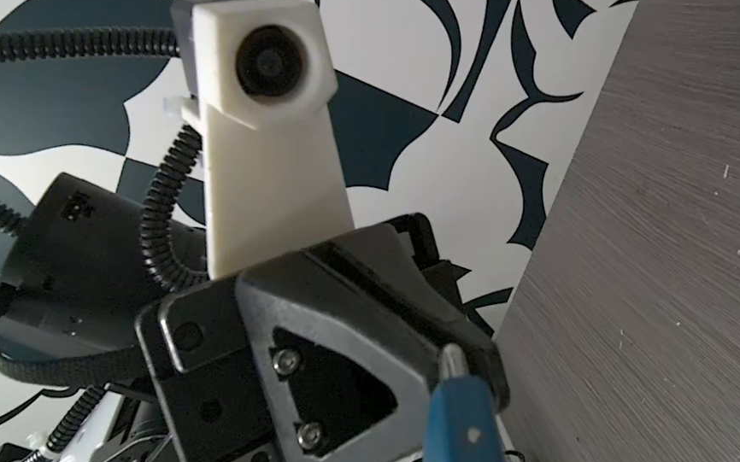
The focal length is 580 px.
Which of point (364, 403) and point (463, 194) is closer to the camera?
point (364, 403)

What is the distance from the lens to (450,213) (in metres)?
0.744

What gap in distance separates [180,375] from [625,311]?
16.54 inches

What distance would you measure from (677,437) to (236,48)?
39.5 centimetres

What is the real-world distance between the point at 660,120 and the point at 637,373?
0.228 metres

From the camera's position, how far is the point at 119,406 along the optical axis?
0.332 metres

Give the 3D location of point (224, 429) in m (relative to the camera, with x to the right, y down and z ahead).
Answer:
(-0.041, 0.055, 0.183)

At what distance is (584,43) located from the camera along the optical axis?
0.686m

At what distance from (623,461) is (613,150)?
29.6 centimetres

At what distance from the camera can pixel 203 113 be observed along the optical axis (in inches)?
7.07

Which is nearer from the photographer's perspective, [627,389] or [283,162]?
[283,162]

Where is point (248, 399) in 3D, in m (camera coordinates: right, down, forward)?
(-0.034, 0.047, 0.183)

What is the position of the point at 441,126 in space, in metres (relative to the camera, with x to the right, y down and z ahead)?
(0.092, -0.121, 0.705)

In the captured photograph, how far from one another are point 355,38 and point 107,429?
1.517ft

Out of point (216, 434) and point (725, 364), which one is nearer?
point (216, 434)

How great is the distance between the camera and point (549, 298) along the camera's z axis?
61.9 cm

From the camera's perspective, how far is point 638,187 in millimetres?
515

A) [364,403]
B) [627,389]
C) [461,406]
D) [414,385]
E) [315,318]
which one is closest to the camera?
[461,406]

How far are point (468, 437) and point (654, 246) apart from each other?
451 millimetres

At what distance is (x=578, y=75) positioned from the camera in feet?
2.293

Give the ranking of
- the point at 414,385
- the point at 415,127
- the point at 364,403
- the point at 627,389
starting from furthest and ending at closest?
the point at 415,127, the point at 627,389, the point at 364,403, the point at 414,385

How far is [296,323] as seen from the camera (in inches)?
6.19

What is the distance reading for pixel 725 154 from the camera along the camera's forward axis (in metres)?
0.415
